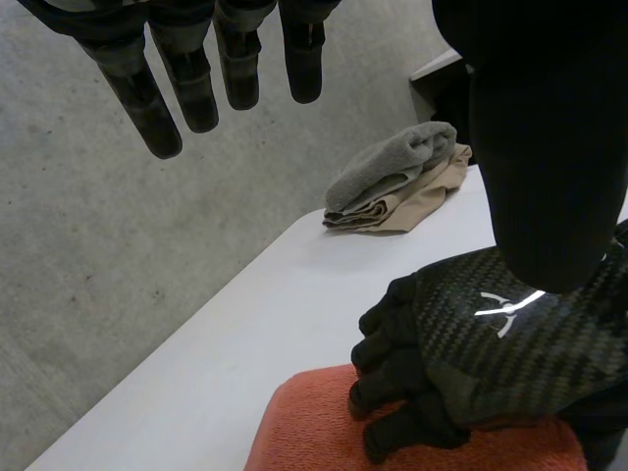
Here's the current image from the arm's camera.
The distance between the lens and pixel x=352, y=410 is 213mm.
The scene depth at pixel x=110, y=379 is 616mm.
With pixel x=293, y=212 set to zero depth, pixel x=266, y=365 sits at -544mm.
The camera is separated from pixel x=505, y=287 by 180mm.
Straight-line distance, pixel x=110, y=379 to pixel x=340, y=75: 1072mm.
